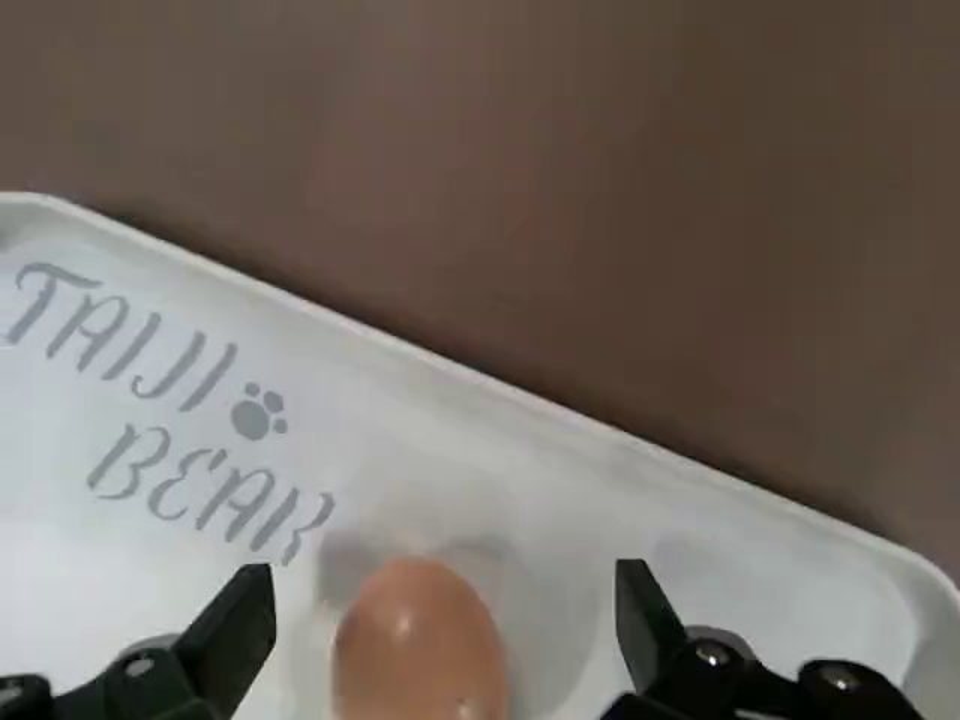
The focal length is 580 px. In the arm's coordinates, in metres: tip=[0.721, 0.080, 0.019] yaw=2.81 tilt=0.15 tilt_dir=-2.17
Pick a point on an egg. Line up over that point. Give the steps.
Egg: at (417, 651)
Where the gripper would land: (450, 566)
Offset right in the image ≈ -0.007 m
Offset up in the image ≈ -0.013 m
Image right, in the arm's axes = (cos(yaw), sin(yaw)) = (cos(2.81), sin(2.81)) = (-0.946, 0.326)
Image up, in the arm's axes = (-sin(yaw), cos(yaw)) = (-0.326, -0.946)
Move = offset right × image right + offset up × image up = -0.007 × (-0.946, 0.326) + (-0.013) × (-0.326, -0.946) = (0.011, 0.010) m
New position = tip + move = (0.721, 0.080) + (0.011, 0.010) = (0.732, 0.090) m
Length of the move = √(0.011² + 0.010²) = 0.015 m
Lined up to begin with (within 0.02 m)? 0.015 < 0.02, so yes
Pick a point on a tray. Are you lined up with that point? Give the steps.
Tray: at (204, 423)
Where the gripper would land: (450, 566)
Offset right in the image ≈ -0.068 m
Offset up in the image ≈ 0.039 m
Image right, in the arm's axes = (cos(yaw), sin(yaw)) = (cos(2.81), sin(2.81)) = (-0.946, 0.326)
Image up, in the arm's axes = (-sin(yaw), cos(yaw)) = (-0.326, -0.946)
Move = offset right × image right + offset up × image up = -0.068 × (-0.946, 0.326) + 0.039 × (-0.326, -0.946) = (0.052, -0.059) m
New position = tip + move = (0.721, 0.080) + (0.052, -0.059) = (0.773, 0.021) m
Length of the move = √(0.052² + (-0.059)²) = 0.079 m
Lined up (within 0.02 m)? 0.079 ≥ 0.02, so no
